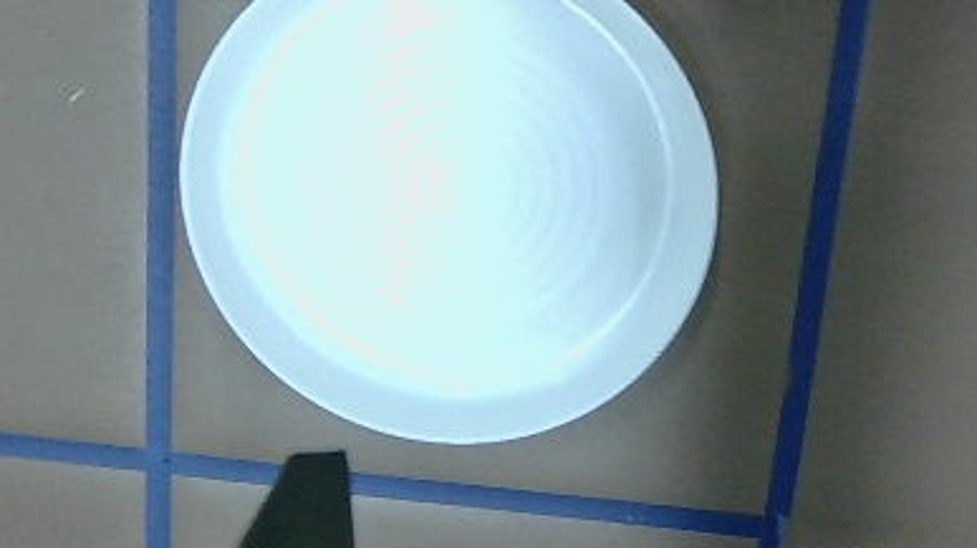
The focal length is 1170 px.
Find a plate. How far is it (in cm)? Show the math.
Location: (448, 157)
Edges: (183, 185), (715, 185)
Size in the image = 715 − 183 = 532 px
True size ≈ 18.5 cm
Distance = focal length × true size ÷ size in the image = 1170 × 18.5 ÷ 532 = 40.7 cm
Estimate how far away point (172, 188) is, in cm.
42.1
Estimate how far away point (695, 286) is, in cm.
41.0
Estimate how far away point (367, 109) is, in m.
0.407
